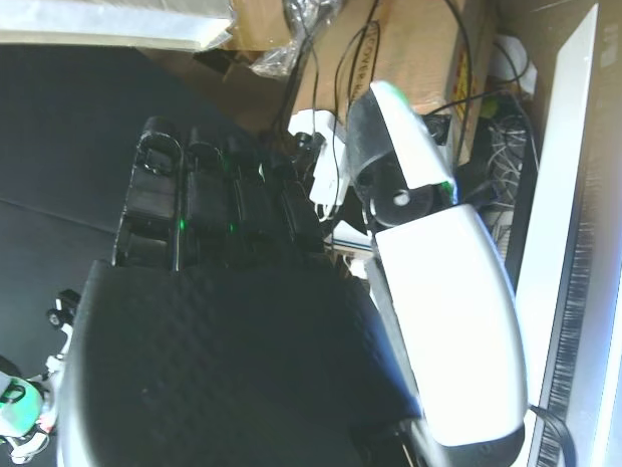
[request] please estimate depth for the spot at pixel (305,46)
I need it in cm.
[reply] 66.0cm, roughly.
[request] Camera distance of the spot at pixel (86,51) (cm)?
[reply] I'd say 46.4cm.
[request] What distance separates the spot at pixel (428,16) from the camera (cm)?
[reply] About 47.3cm from the camera.
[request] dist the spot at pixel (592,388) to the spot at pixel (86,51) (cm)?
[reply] I'd say 80.6cm.
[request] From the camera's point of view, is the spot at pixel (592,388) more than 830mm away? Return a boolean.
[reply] False
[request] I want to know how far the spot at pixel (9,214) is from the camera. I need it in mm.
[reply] Estimated at 396mm.
